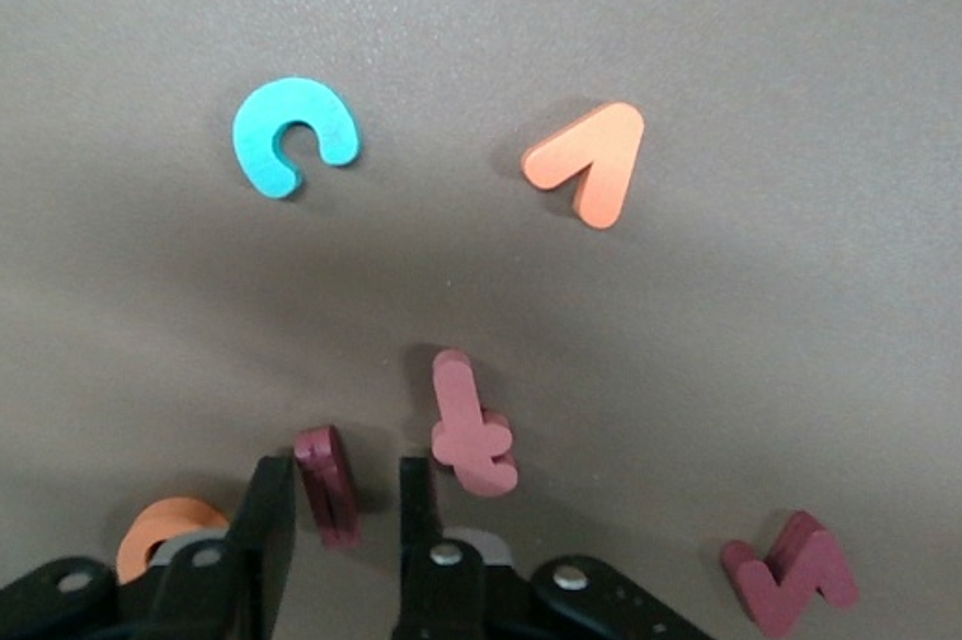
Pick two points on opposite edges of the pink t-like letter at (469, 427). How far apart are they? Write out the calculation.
True size ≈ 3.3 cm
Edges: (458, 352), (480, 495)
Apparent size = √((480 - 458)² + (495 - 352)²) = 145 px
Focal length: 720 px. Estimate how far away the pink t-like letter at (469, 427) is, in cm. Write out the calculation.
Distance from the camera = focal length × true size / apparent size = 720 × 3.3 / 145 = 16.4 cm
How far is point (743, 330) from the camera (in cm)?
16.1
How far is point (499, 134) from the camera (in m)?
0.152
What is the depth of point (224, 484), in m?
0.166
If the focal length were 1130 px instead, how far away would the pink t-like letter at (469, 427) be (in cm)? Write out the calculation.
Distance from the camera = focal length × true size / apparent size = 1130 × 3.3 / 145 = 25.7 cm
